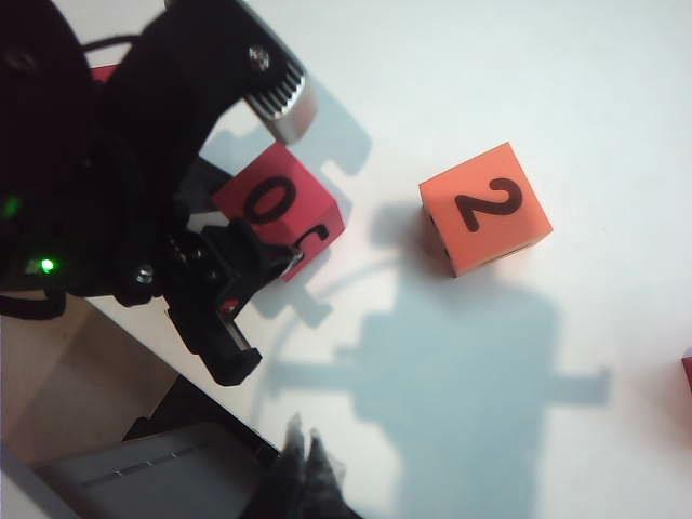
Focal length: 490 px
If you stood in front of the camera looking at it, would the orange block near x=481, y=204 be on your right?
no
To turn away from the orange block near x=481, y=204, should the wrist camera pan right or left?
left
